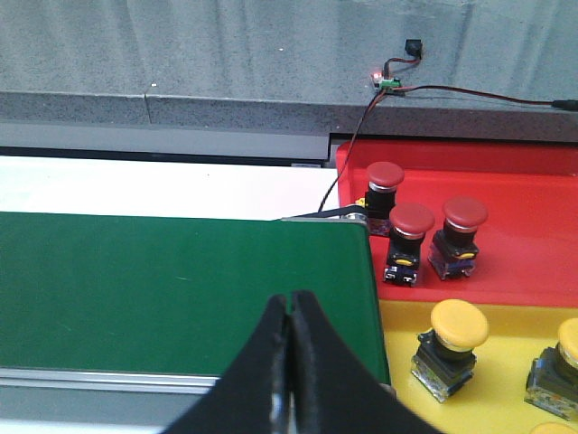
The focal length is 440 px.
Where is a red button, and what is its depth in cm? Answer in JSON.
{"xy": [384, 174], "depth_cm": 43.6}
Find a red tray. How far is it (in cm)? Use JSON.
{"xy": [525, 181], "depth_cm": 55.4}
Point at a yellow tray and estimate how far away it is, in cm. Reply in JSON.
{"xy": [489, 406], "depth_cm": 33.7}
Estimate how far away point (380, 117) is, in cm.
51.9
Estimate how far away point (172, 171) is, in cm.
57.2
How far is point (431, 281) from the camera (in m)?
0.426
